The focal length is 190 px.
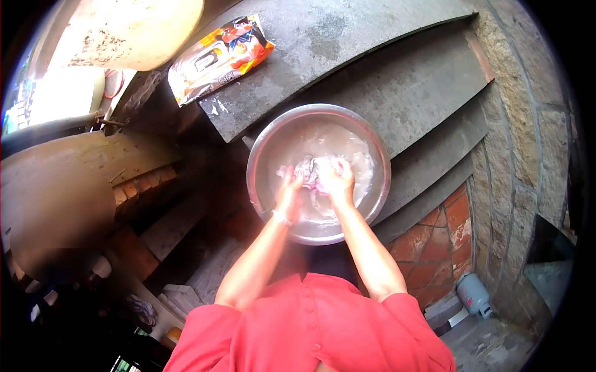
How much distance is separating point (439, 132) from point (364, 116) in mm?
452

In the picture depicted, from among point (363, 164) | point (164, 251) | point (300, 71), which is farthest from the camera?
point (164, 251)

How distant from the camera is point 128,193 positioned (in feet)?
1.262

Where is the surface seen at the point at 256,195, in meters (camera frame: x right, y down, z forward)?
(-0.084, 0.023, 0.464)

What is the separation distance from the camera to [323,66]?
34.5 cm

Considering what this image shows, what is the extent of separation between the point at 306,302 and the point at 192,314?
0.195 meters

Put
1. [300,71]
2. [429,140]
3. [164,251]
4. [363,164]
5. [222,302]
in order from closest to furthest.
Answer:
[222,302] < [300,71] < [363,164] < [429,140] < [164,251]

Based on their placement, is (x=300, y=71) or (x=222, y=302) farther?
(x=300, y=71)

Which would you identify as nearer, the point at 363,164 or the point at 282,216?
the point at 282,216

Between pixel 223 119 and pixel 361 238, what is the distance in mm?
389

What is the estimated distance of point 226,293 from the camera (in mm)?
303

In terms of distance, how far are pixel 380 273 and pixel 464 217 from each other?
4.822 ft

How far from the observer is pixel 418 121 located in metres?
0.473

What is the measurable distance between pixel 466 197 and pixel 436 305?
1.205 meters

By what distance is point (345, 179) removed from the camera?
0.419 meters

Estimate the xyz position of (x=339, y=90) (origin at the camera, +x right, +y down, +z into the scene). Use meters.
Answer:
(0.134, -0.265, 0.471)

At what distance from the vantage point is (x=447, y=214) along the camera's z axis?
42.93 inches

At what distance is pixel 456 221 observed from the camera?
1088mm

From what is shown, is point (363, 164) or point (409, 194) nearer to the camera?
point (363, 164)

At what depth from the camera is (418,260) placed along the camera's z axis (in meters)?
1.235

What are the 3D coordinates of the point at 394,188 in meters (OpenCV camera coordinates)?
(0.453, 0.012, 0.748)

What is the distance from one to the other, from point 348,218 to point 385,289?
0.174 m

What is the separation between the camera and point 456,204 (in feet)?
3.496
